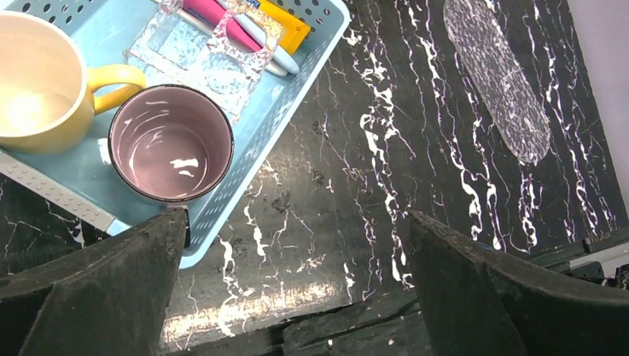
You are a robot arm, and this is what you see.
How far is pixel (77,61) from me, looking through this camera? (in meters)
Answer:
about 0.235 m
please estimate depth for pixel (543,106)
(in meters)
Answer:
about 0.629 m
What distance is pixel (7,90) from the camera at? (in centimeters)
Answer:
about 26.9 cm
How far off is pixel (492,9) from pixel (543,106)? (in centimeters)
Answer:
about 18.2 cm
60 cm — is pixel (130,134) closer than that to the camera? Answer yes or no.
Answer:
yes
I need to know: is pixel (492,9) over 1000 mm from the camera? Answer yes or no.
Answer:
no
